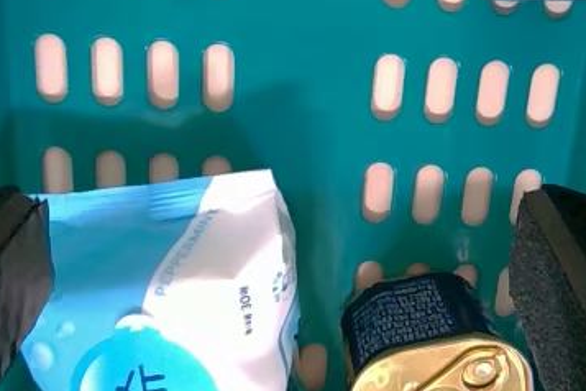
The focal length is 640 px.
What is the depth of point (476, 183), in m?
0.227
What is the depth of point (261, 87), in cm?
21.2
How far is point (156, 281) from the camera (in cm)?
17.5
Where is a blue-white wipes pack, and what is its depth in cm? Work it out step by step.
Pixel: (158, 350)
Endpoints: (40, 387), (293, 356)
Span in the image = sqrt((293 - 40)^2 + (387 - 356)^2) = 255 px
Physical span ≈ 7.2 cm
Depth = focal length * physical span / span in the image = 640 * 7.2 / 255 = 18.1 cm
